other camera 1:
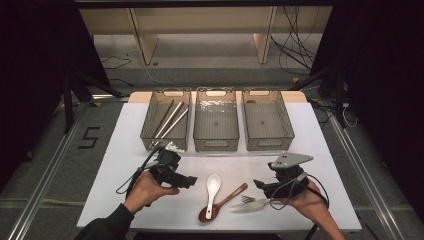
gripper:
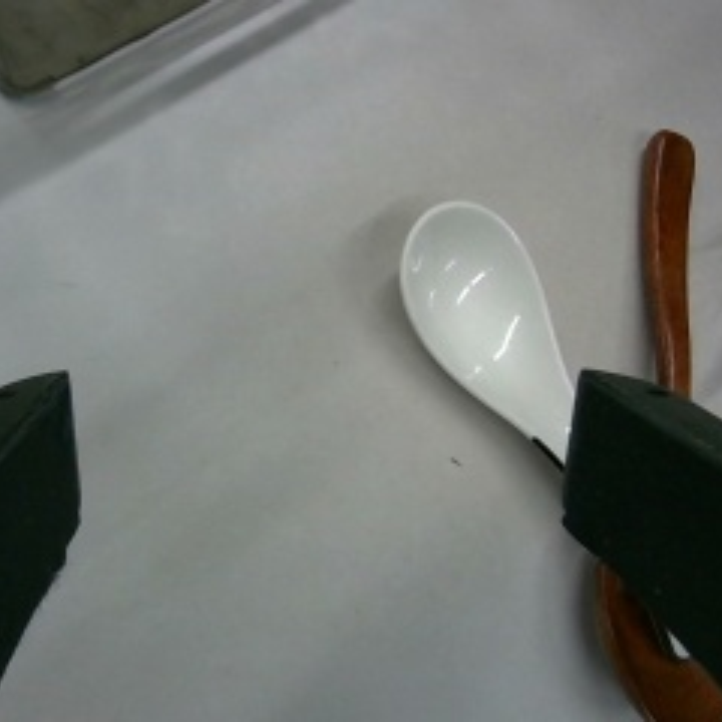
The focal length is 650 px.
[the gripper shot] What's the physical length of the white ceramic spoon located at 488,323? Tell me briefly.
Physically, the white ceramic spoon located at 488,323 is about 2.5 inches in length.
